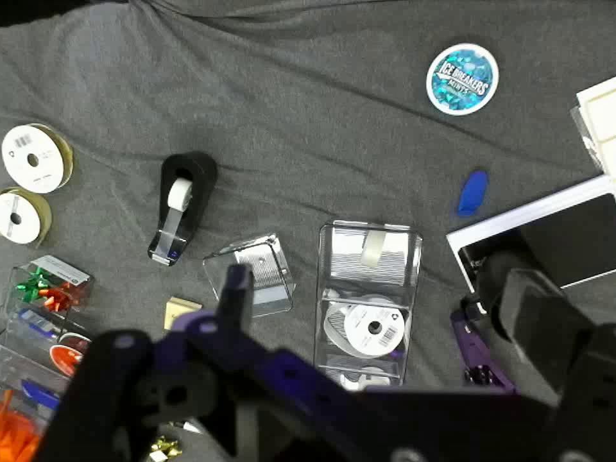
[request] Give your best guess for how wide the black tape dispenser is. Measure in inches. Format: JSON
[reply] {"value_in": 2.3}
